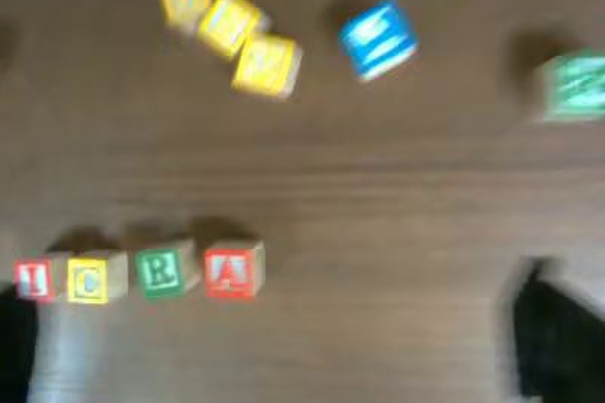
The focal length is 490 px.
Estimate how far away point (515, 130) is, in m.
0.290
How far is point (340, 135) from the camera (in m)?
0.319
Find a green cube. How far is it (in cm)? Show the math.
Location: (583, 76)
Endpoints: (588, 52), (588, 118)
Apparent size = 118 - 52 = 66 px
True size ≈ 3.5 cm
Depth = focal length × true size / apparent size = 490 × 3.5 / 66 = 26.0 cm
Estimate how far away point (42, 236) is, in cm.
38.1
